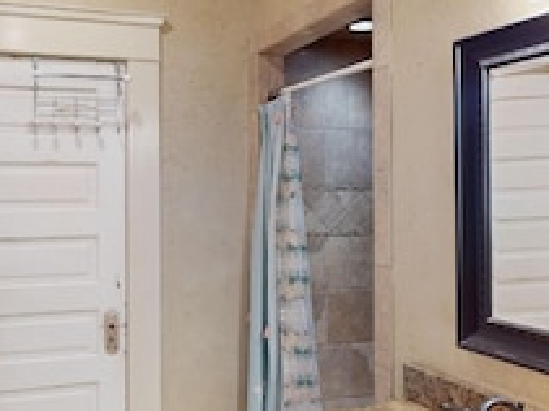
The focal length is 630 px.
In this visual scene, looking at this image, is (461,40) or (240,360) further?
(240,360)

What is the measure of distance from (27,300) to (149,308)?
50cm

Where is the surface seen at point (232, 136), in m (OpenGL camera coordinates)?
(-0.21, 0.31, -2.78)

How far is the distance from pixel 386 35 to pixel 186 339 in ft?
4.91

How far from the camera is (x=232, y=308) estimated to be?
2.78m

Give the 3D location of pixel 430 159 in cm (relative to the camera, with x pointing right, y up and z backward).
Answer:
(40, 12, -178)

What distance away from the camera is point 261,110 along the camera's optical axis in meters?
2.72

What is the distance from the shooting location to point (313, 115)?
9.96 feet

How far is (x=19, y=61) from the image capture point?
2366mm

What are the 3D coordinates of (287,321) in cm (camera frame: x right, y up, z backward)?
(2, -47, -258)

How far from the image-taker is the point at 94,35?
2.47 m

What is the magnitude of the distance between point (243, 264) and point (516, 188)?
4.79ft

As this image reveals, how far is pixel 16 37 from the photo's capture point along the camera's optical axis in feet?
7.64

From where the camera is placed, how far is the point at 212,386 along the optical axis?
275 cm

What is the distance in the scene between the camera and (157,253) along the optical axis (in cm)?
259

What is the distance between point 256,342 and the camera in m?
2.61

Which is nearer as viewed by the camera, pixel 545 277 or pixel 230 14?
pixel 545 277

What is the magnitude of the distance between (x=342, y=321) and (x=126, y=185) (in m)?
1.26

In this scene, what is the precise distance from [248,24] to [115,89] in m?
0.69

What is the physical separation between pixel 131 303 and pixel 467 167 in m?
1.48

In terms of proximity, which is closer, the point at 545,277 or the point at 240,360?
the point at 545,277
